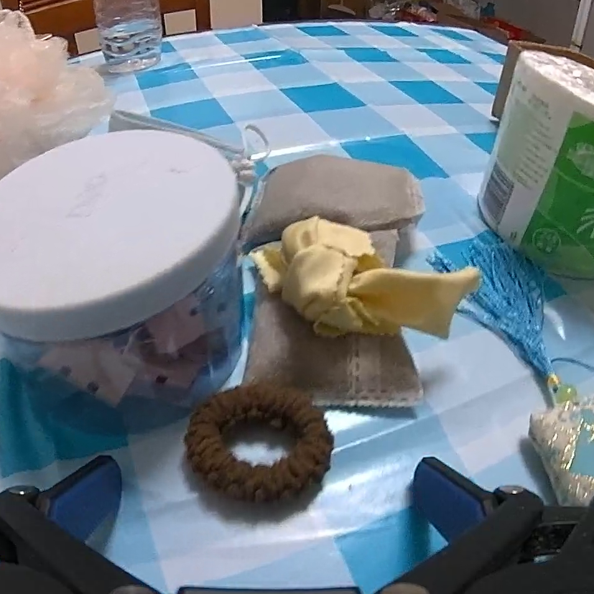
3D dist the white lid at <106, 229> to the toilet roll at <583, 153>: 8.0 inches.
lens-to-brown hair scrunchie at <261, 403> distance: 6.1 inches.
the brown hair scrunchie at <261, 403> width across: 1.8 inches.
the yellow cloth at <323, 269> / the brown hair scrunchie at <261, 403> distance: 2.0 inches.
